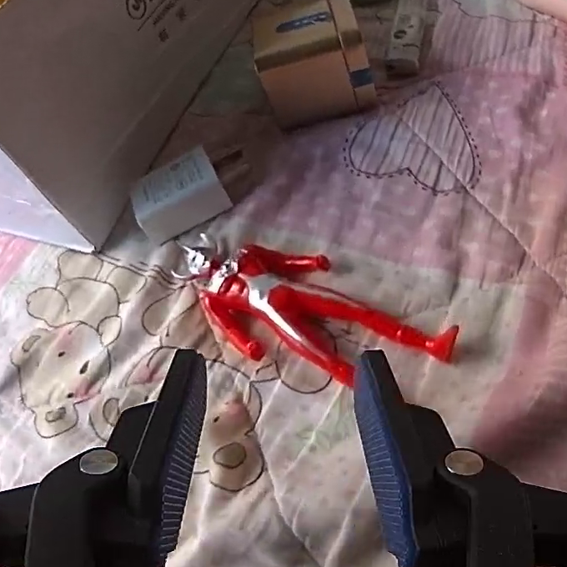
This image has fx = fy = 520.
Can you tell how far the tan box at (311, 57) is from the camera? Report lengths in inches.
8.8
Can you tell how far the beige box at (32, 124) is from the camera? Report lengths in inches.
7.7
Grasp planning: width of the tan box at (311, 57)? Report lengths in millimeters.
50
